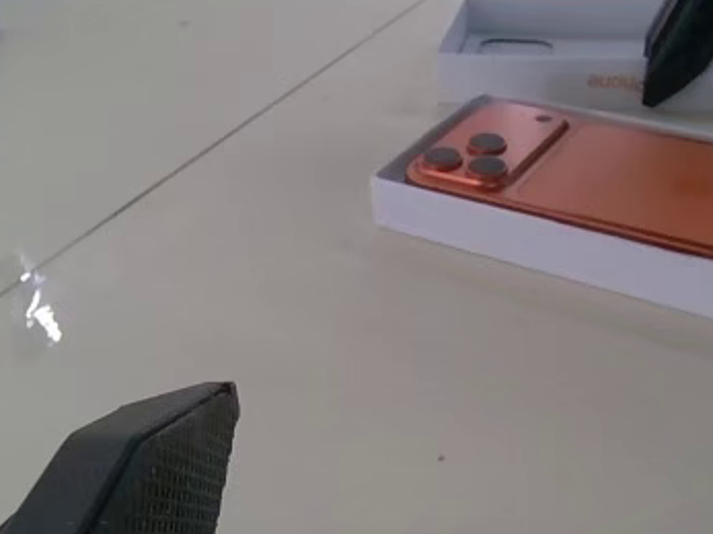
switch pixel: switch not found
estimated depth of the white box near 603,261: 0.263 metres
